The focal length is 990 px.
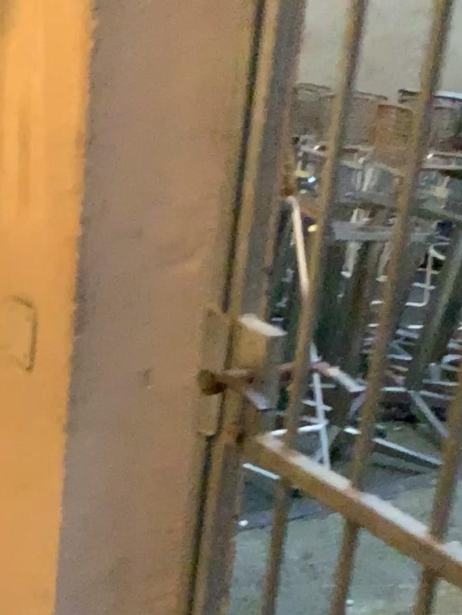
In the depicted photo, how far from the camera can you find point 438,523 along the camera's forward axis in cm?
164

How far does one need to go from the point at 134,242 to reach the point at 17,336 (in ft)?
0.76

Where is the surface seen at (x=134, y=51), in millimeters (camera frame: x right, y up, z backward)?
(-122, 323, -1290)

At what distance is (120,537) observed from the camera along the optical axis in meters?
1.49

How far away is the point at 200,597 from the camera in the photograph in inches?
53.7

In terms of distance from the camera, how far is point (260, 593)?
4.19 ft

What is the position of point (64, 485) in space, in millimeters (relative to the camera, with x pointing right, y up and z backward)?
(-234, -251, -1385)

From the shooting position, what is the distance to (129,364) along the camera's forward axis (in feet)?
4.64

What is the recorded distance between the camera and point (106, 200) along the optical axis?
1326 millimetres

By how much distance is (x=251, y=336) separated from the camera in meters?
1.26

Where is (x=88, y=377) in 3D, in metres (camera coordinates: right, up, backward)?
(-0.20, -0.10, -1.39)

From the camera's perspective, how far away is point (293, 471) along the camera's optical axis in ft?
3.96

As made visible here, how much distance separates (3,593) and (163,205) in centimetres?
67

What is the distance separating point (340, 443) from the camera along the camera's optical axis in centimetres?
278
